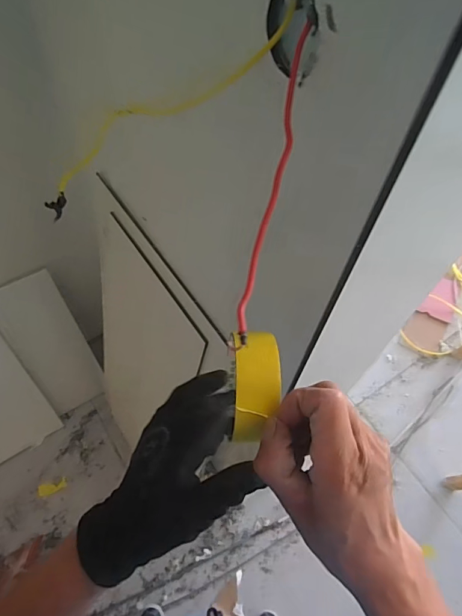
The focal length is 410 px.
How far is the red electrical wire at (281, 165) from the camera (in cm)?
21.3
